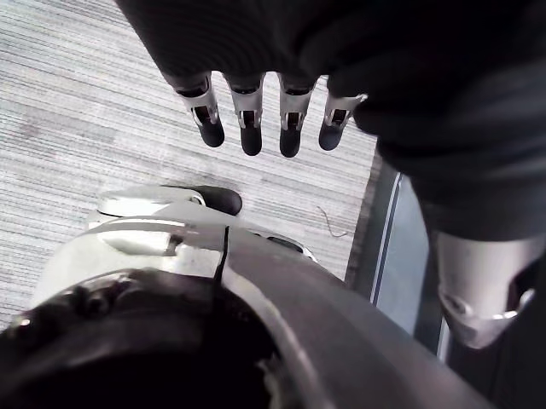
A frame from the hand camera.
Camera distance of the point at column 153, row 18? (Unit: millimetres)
About 68 millimetres
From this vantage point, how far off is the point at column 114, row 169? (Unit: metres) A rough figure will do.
About 0.54 metres
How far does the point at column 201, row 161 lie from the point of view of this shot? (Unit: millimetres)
About 574 millimetres
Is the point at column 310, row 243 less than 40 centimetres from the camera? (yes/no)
No
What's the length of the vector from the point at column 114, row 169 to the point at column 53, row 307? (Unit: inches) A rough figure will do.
About 22 inches
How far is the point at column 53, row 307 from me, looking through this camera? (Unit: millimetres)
About 77 millimetres
